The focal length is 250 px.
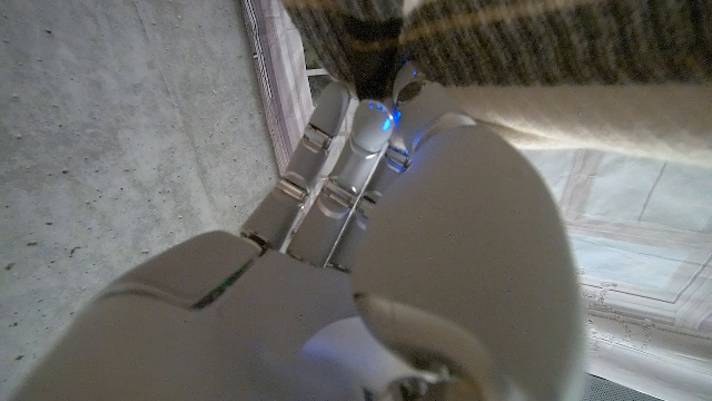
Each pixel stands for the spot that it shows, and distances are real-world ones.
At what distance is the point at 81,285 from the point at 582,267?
878 mm

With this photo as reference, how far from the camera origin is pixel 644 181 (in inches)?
15.72

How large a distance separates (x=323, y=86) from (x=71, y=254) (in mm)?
499

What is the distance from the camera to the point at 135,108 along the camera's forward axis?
0.41 meters

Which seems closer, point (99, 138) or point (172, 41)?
point (99, 138)

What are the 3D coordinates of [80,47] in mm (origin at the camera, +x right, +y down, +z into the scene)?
(-391, -209, 347)

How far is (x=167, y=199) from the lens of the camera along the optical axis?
1.578 feet

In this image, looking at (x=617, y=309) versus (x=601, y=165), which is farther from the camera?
(x=617, y=309)

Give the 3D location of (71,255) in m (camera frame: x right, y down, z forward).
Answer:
(-0.426, 0.064, 0.366)

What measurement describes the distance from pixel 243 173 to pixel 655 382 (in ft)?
3.38

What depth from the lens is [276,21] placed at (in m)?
0.51

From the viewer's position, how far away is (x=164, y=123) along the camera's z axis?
45.8cm

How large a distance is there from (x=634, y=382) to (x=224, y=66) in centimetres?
111.5

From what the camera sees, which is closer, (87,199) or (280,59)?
(87,199)

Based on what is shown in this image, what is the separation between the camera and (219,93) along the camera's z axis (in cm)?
55.3

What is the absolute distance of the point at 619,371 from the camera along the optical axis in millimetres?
552

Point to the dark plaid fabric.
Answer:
(535, 45)

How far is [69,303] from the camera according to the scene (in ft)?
1.22
